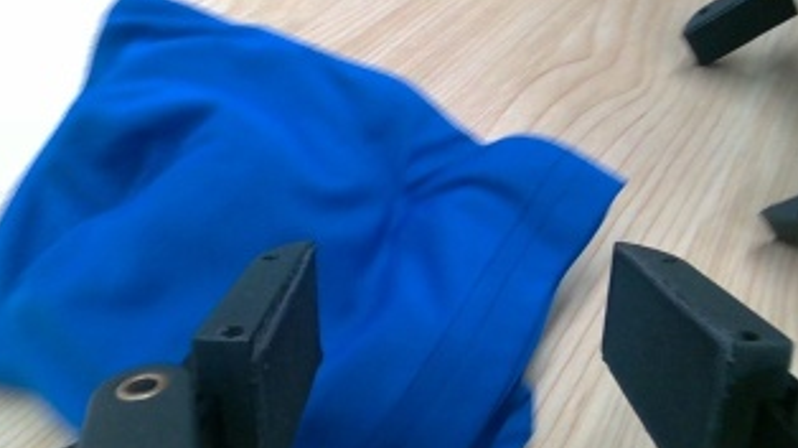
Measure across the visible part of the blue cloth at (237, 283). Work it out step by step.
Physical span ≈ 16.7 cm
Edge pixels: (17, 193), (529, 404)
Span in the image = sqrt((529 - 17)^2 + (404 - 193)^2) = 554 px
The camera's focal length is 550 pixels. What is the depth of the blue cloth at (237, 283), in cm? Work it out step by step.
Distance from the camera = focal length * physical span / span in the image = 550 * 16.7 / 554 = 16.6 cm
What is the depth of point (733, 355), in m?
0.069
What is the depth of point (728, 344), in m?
0.069
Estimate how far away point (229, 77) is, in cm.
17.5
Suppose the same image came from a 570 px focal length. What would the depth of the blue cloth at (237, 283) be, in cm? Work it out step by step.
Distance from the camera = focal length * physical span / span in the image = 570 * 16.7 / 554 = 17.2 cm
